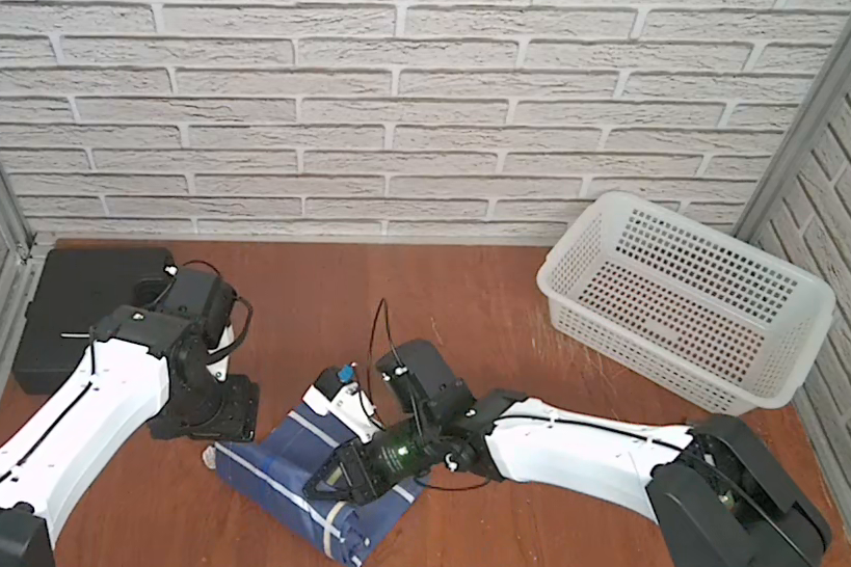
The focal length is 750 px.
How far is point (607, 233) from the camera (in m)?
1.18
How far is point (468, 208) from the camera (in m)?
1.22
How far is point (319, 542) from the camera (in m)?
0.84
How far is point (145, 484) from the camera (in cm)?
96.3
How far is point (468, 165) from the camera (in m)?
1.16
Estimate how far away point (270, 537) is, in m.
0.92
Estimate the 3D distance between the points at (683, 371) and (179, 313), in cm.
65.6
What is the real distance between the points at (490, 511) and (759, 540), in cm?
45.9
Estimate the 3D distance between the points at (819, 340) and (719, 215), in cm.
31.6
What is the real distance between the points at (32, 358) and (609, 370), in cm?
80.0
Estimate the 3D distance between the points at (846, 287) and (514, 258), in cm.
45.6
